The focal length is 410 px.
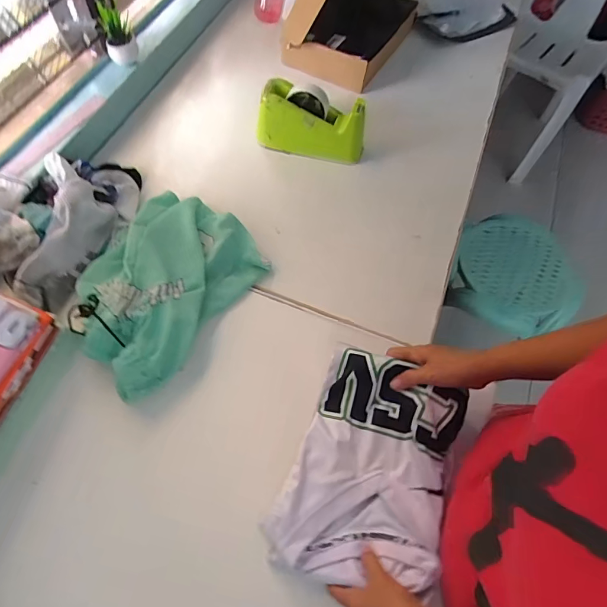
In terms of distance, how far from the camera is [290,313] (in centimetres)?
65.2

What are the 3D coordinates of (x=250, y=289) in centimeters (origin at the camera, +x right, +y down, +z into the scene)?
(-8.8, -2.4, 65.4)

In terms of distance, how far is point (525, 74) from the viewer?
152.4 cm

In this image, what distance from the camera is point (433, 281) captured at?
0.689 meters

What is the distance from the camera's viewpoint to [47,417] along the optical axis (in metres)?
0.598

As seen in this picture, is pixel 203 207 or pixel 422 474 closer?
pixel 422 474

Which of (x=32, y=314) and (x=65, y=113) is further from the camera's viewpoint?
(x=65, y=113)

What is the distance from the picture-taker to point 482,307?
991 mm

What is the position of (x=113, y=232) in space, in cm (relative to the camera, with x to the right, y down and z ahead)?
(-32.1, -12.0, 66.1)

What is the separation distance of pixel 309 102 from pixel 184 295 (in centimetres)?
41.6

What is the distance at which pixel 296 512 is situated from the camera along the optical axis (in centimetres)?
49.5

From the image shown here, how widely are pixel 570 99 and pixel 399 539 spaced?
1.515 metres

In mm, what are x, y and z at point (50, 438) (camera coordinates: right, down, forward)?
(-389, 207, 598)

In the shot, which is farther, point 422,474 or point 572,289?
point 572,289

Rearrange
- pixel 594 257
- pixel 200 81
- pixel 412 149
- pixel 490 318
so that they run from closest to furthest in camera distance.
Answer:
pixel 412 149, pixel 490 318, pixel 200 81, pixel 594 257

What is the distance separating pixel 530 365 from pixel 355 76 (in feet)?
2.457

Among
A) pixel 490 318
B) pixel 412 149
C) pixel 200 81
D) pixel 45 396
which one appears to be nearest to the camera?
pixel 45 396

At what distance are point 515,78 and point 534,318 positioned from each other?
101.1 cm

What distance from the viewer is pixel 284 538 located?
0.478m

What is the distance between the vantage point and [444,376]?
1.713 feet

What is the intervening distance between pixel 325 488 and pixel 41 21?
0.948 metres

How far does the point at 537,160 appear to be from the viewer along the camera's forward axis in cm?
163.3

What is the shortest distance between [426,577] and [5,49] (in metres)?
1.037
